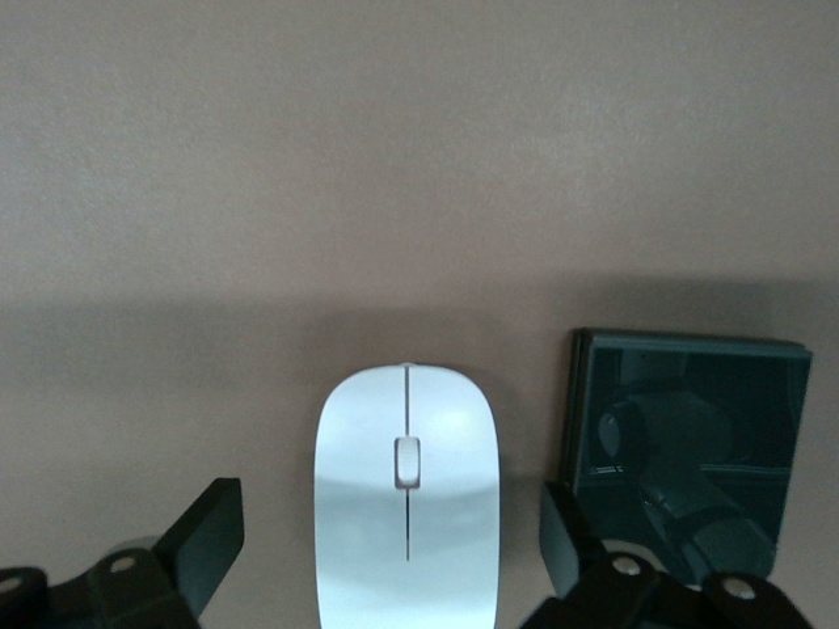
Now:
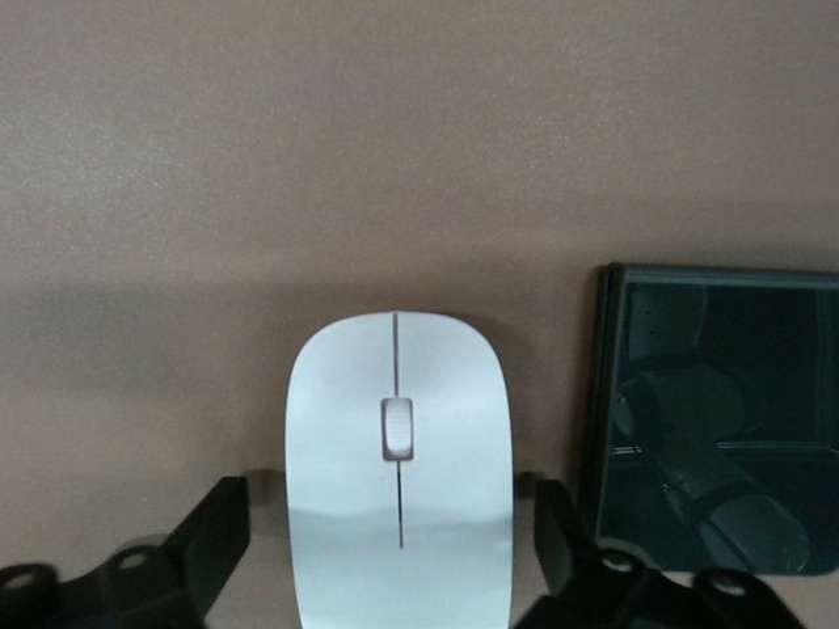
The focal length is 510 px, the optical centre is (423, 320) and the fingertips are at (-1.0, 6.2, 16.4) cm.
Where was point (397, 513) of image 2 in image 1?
[405, 532]
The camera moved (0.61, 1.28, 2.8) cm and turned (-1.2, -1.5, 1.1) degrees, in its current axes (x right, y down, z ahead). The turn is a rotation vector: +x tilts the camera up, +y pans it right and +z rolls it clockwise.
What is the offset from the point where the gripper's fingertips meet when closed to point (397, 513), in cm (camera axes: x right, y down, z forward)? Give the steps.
Same point in image 1: (405, 532)
Lens distortion: small
Without the rotation = (405, 532) rotated by (1.2, 1.5, -1.1) degrees = (422, 520)
Shift in x = 422 - 397 = 25 px
Pixels from centre = 422 - 423 = -1 px
Depth = (focal length · move right - pixels from centre · move ahead) / shift = (510 · 0.61 - (-1) · 2.8) / 25 = (311.1 - (-2.8)) / 25 = 313.9 / 25 = 12.6 cm
Right of the camera = (x - centre x) · depth / focal length = (397 - 423) · 12.6 / 510 = -0.6 cm
Down from the camera = (y - centre y) · depth / focal length = (513 - 320) · 12.6 / 510 = 4.8 cm
Offset = (right, down, depth) - fingertips = (-0.6, 4.8, 12.6) - (-1.0, 6.2, 16.4) = (0.4, -1.4, -3.8) cm
Between the fingers? maybe
